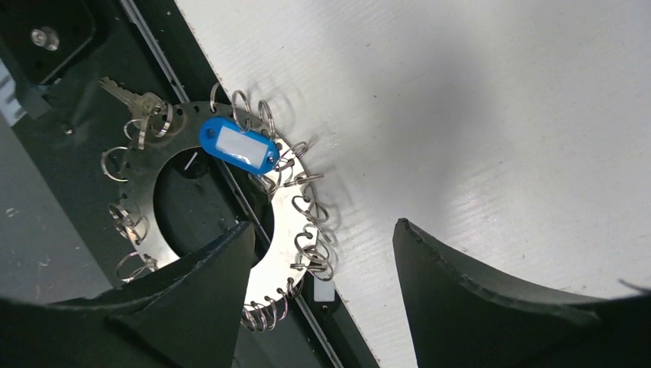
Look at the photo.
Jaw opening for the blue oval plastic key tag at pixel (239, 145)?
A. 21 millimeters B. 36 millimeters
A
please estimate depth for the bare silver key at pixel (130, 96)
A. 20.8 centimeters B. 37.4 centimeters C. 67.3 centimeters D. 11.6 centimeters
A
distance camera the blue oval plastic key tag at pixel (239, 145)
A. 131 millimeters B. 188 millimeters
B
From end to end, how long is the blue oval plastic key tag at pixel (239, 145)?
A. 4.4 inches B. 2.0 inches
B
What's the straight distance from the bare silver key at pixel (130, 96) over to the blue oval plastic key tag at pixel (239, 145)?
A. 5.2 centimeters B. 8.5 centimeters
B
